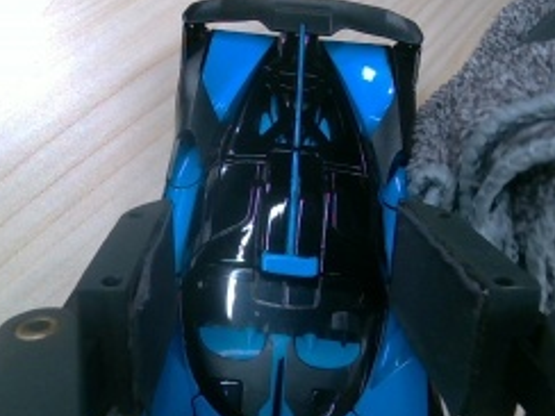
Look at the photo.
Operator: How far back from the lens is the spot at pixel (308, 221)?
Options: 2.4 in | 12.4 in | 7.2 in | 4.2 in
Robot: 4.2 in
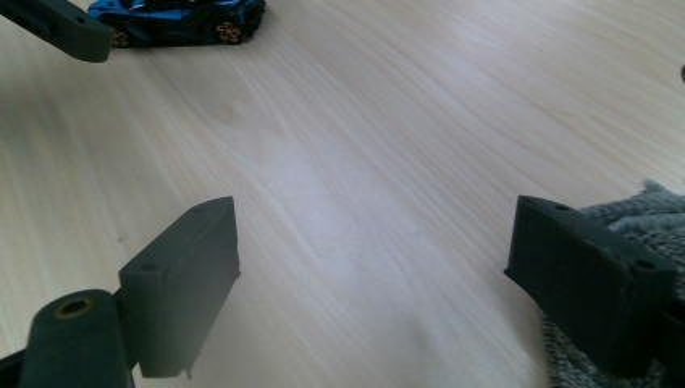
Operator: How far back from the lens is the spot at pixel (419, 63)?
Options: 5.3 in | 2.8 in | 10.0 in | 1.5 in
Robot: 10.0 in
